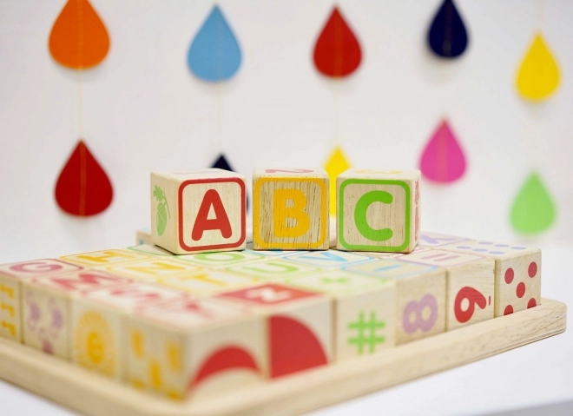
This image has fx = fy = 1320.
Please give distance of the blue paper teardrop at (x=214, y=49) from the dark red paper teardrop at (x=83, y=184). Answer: 0.7 ft
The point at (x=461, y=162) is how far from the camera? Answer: 4.9 ft
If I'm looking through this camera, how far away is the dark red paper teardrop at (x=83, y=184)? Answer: 4.4 ft
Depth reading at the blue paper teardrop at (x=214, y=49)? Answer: 4.6 ft
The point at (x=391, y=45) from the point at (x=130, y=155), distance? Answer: 1.0 ft
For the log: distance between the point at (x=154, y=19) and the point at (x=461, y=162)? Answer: 1.3 ft
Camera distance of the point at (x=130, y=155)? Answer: 4.5 ft
